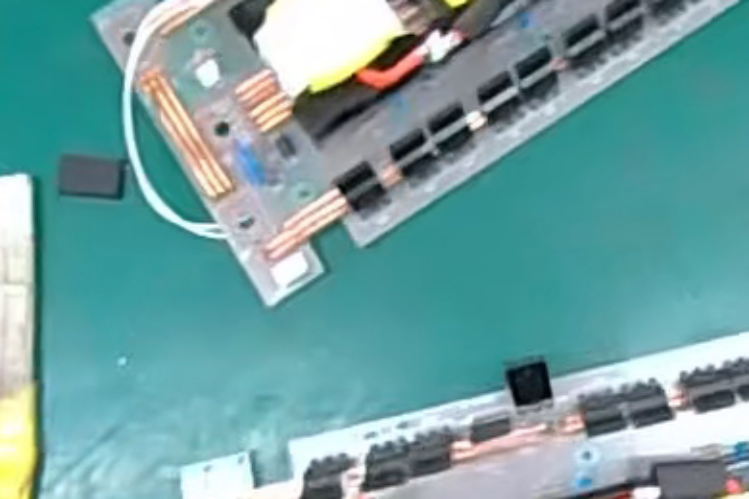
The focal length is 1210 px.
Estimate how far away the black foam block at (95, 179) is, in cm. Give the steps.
Endpoints: (57, 173), (125, 179)
Real size ≈ 2.7 cm
Apparent size = √((125 - 57)² + (179 - 173)²) = 68 px
Distance = focal length · real size / apparent size = 1210 · 2.7 / 68 = 48.0 cm
